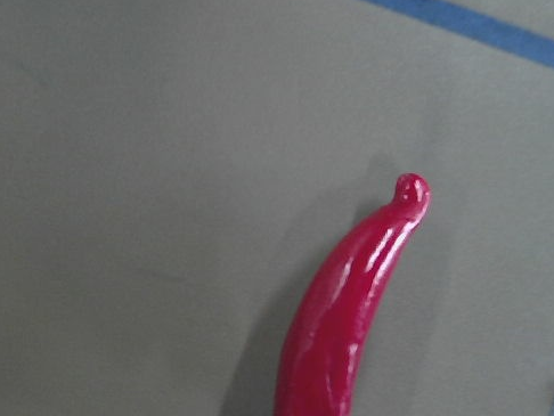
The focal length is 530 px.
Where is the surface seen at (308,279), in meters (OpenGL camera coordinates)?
(0.010, -0.024, -0.177)

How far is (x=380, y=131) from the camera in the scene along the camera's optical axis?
0.186 metres

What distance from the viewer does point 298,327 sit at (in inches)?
6.22

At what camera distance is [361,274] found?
0.161 m

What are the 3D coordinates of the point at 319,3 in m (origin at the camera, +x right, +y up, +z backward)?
(0.015, 0.072, -0.188)

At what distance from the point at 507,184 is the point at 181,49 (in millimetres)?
123

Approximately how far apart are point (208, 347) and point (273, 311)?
0.024 meters

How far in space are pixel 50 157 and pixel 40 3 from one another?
5.2cm

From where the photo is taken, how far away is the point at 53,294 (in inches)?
6.68

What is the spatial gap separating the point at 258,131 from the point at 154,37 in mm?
48

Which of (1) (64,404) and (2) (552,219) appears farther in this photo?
(2) (552,219)

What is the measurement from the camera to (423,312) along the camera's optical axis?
18.2 centimetres

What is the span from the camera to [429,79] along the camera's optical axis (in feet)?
0.623

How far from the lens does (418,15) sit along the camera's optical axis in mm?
192

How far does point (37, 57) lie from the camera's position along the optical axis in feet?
0.579

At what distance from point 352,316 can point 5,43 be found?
0.144 meters

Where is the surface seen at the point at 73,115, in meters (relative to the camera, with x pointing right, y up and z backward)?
(-0.068, 0.031, -0.176)

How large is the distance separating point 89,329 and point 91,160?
56 mm

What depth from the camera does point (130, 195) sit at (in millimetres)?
175
